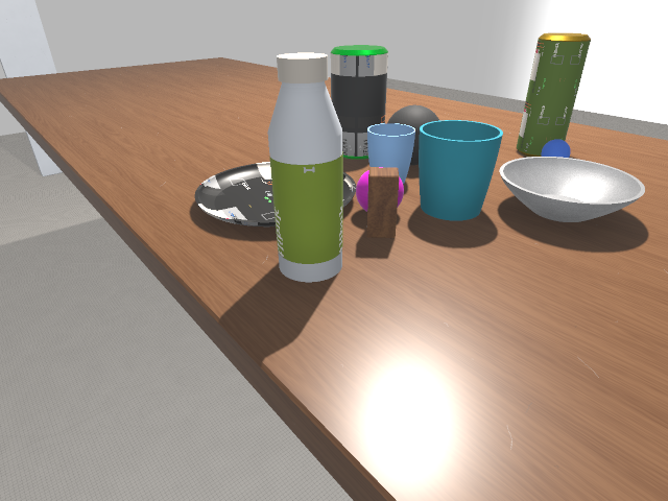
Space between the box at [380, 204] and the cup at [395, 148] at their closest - 86 millimetres
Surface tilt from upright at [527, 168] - 40 deg
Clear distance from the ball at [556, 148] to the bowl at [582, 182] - 61 millimetres
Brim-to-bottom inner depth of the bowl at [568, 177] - 28 millimetres
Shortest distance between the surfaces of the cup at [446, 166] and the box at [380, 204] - 35 millimetres
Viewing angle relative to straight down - 60 deg
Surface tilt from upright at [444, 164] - 4 deg
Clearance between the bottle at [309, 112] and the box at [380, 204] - 36 millimetres
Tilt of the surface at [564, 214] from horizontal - 42 deg
